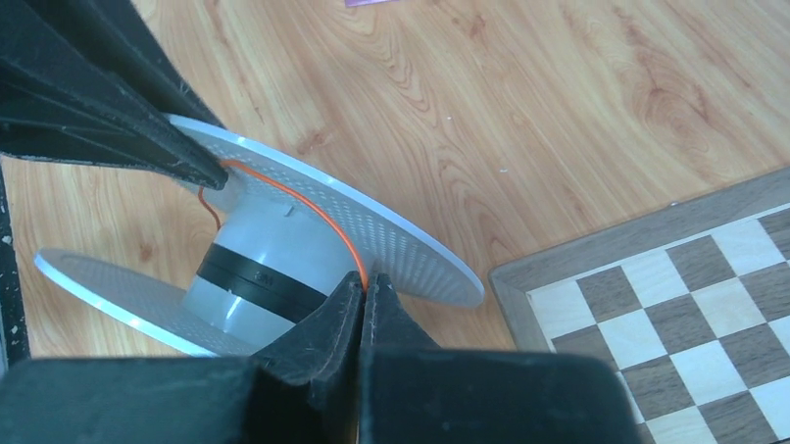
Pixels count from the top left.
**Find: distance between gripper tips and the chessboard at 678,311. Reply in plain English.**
Straight-line range from the fingertips to the chessboard at 678,311: 8.8 inches.

